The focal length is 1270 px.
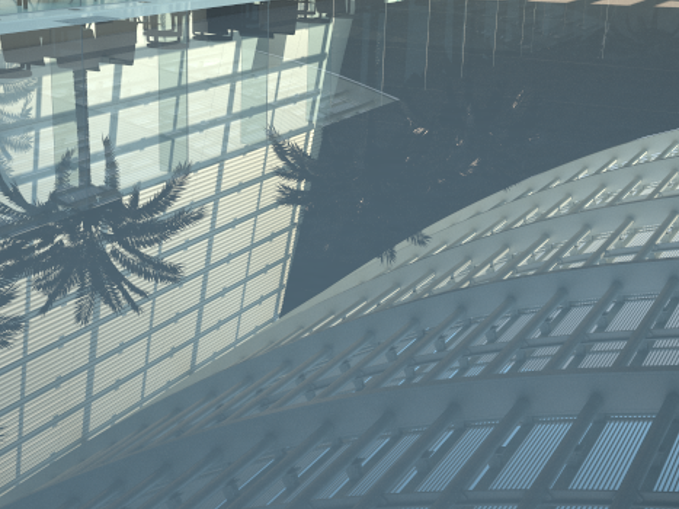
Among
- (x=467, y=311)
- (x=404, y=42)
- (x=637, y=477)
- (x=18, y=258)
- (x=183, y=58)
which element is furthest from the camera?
(x=404, y=42)

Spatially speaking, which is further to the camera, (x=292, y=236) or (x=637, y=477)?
(x=292, y=236)

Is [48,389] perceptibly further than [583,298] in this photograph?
No

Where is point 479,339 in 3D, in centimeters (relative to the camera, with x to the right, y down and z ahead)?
(52, 32, 475)

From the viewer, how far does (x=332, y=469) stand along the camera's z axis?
3598 millimetres

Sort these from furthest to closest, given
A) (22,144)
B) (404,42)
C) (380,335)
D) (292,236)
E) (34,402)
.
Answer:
1. (404,42)
2. (22,144)
3. (292,236)
4. (380,335)
5. (34,402)

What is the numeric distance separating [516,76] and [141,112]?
426cm

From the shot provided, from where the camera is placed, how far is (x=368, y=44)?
47.5ft

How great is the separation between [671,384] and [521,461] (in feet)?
3.01

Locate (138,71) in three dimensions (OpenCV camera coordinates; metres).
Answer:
(-1.80, -1.62, 11.57)

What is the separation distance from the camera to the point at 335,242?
606 centimetres

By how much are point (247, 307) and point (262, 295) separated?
169 millimetres

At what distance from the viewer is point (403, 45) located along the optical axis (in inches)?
569

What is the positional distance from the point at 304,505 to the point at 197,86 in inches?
308

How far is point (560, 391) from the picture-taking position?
426 cm

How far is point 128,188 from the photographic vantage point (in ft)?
23.0

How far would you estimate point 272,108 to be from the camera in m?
9.86

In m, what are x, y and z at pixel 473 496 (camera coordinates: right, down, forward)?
(0.37, 0.67, 3.46)

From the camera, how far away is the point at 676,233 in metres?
6.47

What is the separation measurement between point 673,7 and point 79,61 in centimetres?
1266

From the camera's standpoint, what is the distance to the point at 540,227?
6485 millimetres

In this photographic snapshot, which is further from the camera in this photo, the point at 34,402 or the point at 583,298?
the point at 583,298

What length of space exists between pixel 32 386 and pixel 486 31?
515 inches
